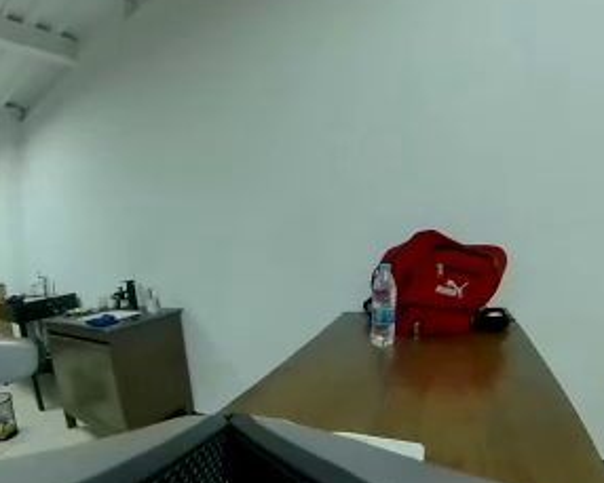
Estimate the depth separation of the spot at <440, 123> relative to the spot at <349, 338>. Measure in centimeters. 15.8
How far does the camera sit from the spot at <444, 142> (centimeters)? 108.7
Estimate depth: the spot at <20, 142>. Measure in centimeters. 245.2
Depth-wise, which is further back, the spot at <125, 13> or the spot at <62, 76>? spot at <62, 76>
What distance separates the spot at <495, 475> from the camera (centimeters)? 30.9
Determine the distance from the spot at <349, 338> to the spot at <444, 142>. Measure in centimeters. 73.6
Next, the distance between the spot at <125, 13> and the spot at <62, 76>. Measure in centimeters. 92.1
